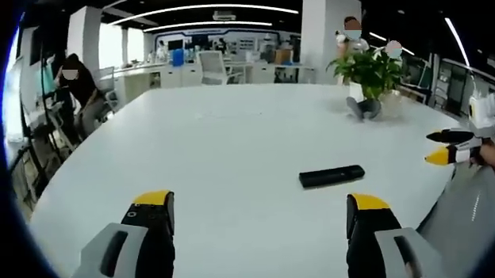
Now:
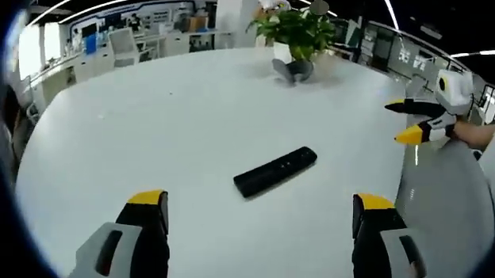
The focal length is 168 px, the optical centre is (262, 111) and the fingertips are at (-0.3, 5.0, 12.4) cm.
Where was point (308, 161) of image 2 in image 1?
[357, 175]
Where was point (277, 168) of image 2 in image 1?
[333, 174]
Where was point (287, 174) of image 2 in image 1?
[339, 180]
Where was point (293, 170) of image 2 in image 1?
[344, 178]
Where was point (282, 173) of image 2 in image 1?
[335, 178]
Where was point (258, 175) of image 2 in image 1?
[317, 176]
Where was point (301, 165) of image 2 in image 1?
[351, 177]
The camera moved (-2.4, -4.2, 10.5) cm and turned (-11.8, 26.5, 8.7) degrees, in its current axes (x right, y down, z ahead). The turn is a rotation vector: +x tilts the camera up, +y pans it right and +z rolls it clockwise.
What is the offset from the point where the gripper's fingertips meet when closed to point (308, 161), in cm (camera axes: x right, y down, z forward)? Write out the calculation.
Match in image 1: (357, 175)
Lens distortion: too large to triangulate
Depth by eye: about 27.9 cm
Right of the camera: about 8.1 cm
Down from the camera: about 8.8 cm
From the fingertips = (right, down, depth) - fingertips = (8.1, 8.8, 27.9) - (-0.3, 5.0, 12.4) = (8.4, 3.8, 15.5) cm
Between the fingers? no
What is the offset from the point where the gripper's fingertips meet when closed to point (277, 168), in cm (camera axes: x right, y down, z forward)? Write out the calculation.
Match in image 1: (333, 174)
Lens distortion: too large to triangulate
Depth by eye: about 25.4 cm
Right of the camera: about 2.3 cm
Down from the camera: about 9.0 cm
From the fingertips = (right, down, depth) - fingertips = (2.3, 9.0, 25.4) - (-0.3, 5.0, 12.4) = (2.6, 4.0, 13.0) cm
Between the fingers? no
